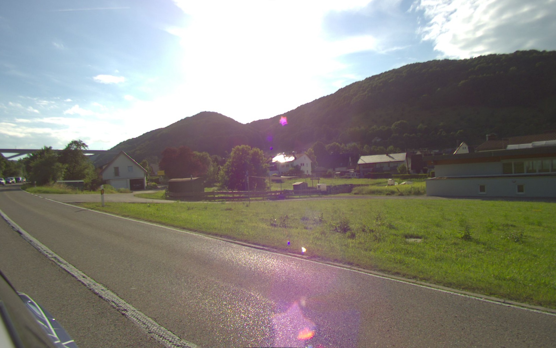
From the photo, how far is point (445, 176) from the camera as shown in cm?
3560

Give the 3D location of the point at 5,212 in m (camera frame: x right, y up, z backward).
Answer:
(-12.52, -1.79, -13.50)

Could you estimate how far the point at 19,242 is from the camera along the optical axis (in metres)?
6.78

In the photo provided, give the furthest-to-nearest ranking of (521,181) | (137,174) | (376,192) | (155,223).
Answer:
(137,174), (376,192), (521,181), (155,223)

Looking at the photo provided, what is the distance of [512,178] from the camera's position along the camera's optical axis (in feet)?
95.3

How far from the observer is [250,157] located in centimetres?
5773

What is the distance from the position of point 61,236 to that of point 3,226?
3.84 meters

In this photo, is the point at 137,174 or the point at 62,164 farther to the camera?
the point at 137,174

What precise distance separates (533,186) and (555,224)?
21.2 m

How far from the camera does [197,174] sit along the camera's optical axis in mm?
71619

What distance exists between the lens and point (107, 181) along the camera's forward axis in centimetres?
5583

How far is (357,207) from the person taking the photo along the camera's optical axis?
19.5 m

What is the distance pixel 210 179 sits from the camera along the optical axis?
75.3 meters

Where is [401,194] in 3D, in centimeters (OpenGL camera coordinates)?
(1616, -268, -3663)

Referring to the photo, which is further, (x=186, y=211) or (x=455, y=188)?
(x=455, y=188)

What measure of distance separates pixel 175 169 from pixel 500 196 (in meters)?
59.4

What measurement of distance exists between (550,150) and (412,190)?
14544mm

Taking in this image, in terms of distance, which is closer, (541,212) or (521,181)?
(541,212)

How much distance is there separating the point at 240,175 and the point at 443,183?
1323 inches

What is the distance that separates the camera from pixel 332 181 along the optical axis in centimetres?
7923

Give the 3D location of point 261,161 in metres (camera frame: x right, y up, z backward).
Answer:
(-2.36, 2.16, -55.35)

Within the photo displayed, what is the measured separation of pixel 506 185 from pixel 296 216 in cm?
2777

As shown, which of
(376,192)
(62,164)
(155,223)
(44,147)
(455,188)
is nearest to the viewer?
(155,223)
